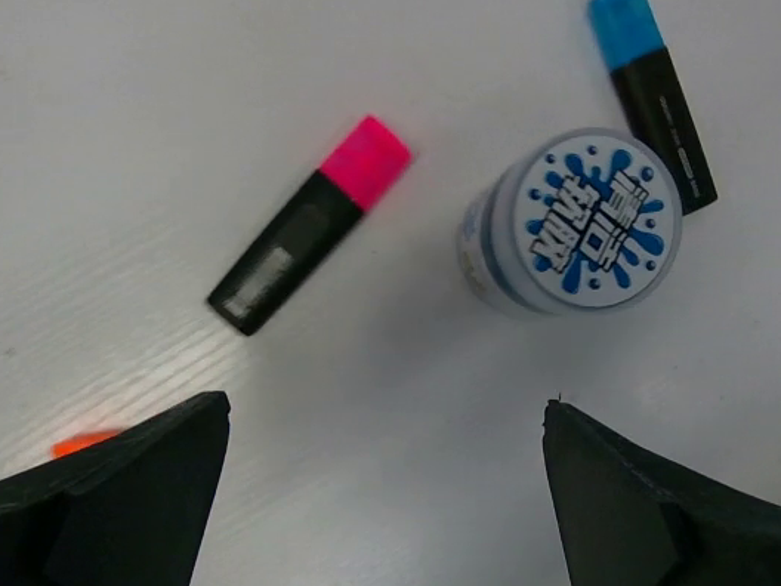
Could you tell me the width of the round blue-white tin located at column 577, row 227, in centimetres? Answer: 5.8 cm.
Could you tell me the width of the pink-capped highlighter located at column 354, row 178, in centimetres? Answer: 2.6 cm.
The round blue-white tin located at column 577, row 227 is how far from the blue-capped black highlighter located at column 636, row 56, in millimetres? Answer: 111 mm.
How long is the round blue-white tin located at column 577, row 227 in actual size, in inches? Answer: 3.3 in.
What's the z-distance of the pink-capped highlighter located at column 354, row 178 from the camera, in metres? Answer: 0.239 m.
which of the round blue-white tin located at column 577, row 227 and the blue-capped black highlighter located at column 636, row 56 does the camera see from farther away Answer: The blue-capped black highlighter.
